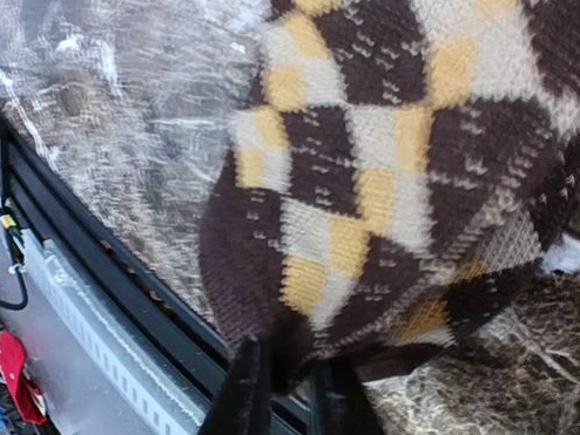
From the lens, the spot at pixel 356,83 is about 8.6 cm away.
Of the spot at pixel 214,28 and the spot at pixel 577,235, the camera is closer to the spot at pixel 577,235.
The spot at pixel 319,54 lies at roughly 8.9 cm from the camera.
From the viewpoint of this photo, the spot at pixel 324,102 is 9.1 cm away.
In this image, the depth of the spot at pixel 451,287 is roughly 8.6 cm.
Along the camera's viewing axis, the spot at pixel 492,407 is 9.8 cm out.
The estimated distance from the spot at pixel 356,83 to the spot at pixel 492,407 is 9.7 cm.
